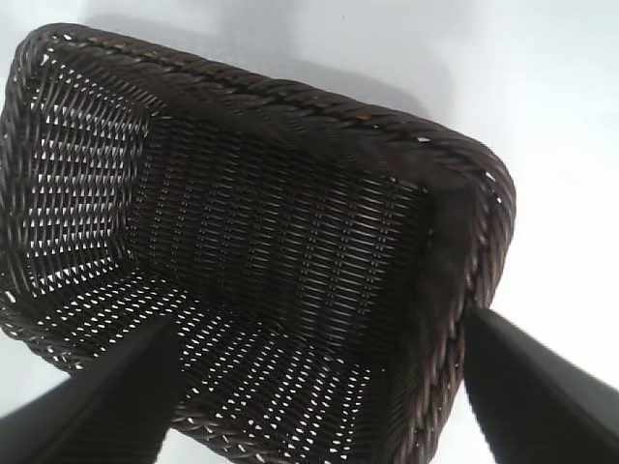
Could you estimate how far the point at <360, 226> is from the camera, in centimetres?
33.0

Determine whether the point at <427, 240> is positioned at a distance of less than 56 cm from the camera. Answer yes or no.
yes

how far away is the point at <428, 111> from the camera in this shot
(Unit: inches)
12.9

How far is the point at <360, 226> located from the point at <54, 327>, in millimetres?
200

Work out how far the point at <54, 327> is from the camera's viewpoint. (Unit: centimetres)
30.4

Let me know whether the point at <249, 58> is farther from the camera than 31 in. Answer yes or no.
no

